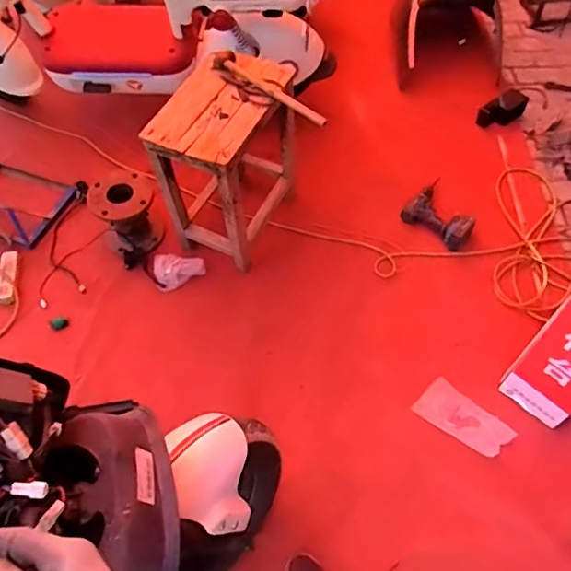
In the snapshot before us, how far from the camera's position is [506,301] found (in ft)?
5.197

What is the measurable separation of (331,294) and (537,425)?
2.240 feet

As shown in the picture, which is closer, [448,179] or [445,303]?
[445,303]

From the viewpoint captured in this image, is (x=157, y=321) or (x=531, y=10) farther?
(x=531, y=10)

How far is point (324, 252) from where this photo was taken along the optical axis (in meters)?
1.703

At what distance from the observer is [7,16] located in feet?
5.702

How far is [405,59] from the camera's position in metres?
2.065

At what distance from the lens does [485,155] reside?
1.931 m

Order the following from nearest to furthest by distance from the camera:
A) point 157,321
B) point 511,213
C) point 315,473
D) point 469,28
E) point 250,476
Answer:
point 250,476, point 315,473, point 157,321, point 511,213, point 469,28

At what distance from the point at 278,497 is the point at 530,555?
583mm

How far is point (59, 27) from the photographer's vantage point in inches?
70.81

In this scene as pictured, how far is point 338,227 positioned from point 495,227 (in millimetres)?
530

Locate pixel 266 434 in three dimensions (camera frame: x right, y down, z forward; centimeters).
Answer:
(-4.0, 31.6, 111.8)

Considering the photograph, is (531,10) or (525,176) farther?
(531,10)

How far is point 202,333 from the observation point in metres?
1.538

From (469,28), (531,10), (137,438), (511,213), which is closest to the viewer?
(137,438)

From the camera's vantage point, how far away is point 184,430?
3.280ft

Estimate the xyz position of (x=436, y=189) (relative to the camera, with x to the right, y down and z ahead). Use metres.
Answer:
(0.528, -0.335, 1.832)

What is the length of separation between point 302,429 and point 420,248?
2.347 ft

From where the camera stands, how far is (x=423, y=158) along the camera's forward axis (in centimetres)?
190.8

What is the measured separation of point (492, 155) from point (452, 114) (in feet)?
0.796

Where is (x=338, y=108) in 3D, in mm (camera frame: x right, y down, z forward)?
(202, -675, 2001)

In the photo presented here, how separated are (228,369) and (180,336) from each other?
18.0 centimetres
